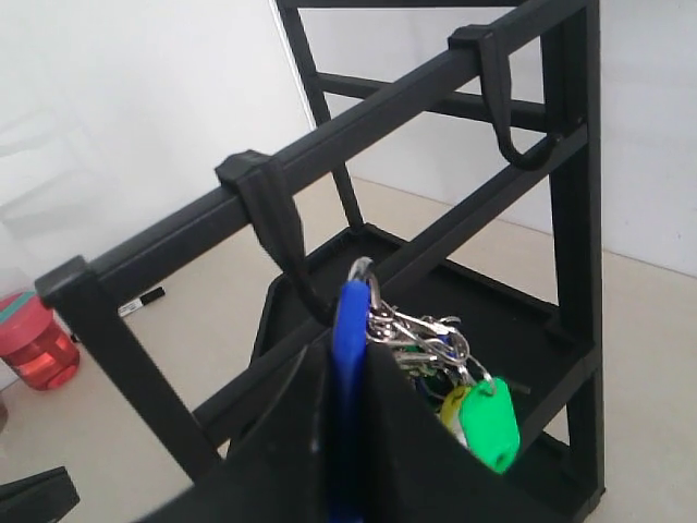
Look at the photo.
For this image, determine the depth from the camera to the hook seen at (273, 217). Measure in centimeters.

16.0 centimetres

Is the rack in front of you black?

Yes, it's black.

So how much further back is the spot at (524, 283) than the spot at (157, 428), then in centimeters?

46.6 centimetres

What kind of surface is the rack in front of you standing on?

A plain beige surface

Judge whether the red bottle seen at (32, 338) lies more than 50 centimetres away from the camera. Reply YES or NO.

YES

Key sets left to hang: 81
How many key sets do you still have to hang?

81 key sets

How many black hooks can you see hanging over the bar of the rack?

There are two black hooks on the bar.

